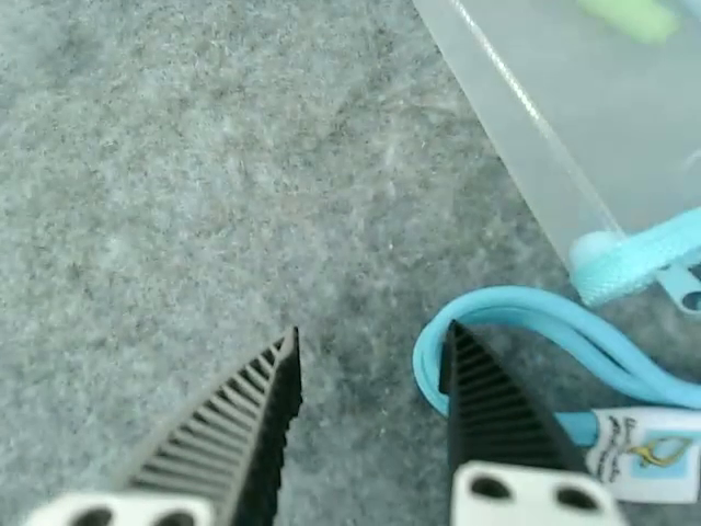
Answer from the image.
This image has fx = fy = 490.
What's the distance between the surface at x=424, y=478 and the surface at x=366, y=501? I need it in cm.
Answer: Approximately 1.8cm
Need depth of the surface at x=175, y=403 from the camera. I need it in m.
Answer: Approximately 0.155m
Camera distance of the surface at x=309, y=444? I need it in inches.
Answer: Approximately 5.8in
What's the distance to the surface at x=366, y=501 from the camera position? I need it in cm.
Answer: Approximately 14.0cm
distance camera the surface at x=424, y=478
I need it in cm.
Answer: Approximately 13.9cm
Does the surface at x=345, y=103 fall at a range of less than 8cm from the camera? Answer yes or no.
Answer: No
